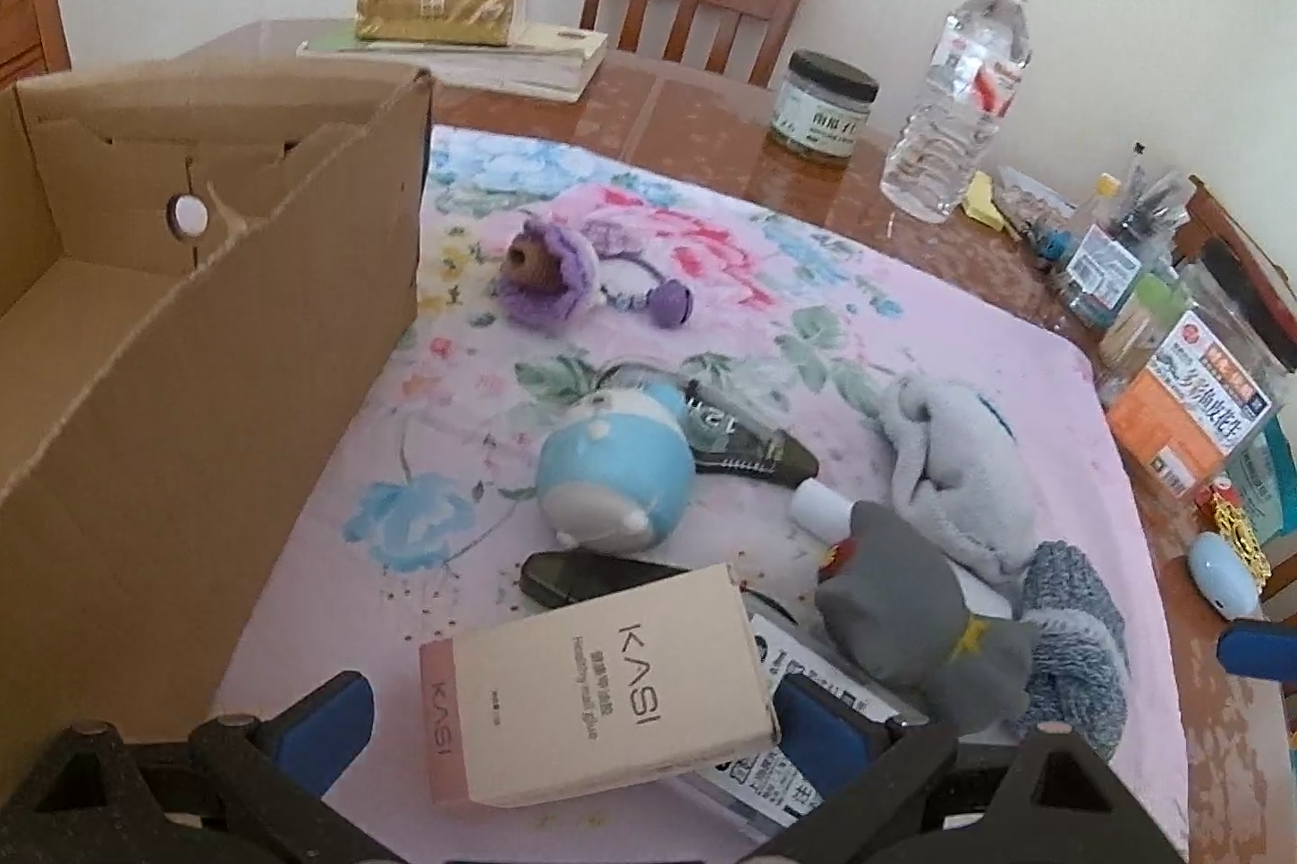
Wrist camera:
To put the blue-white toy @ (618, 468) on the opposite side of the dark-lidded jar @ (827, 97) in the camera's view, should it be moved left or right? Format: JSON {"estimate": "right"}
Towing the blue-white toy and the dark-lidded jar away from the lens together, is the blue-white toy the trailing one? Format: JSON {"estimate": "yes"}
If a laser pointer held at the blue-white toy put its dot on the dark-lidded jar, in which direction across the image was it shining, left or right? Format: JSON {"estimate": "right"}
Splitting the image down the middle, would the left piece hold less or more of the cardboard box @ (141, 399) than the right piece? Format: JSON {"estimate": "more"}
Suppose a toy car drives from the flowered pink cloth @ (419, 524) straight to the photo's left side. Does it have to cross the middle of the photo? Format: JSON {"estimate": "no"}
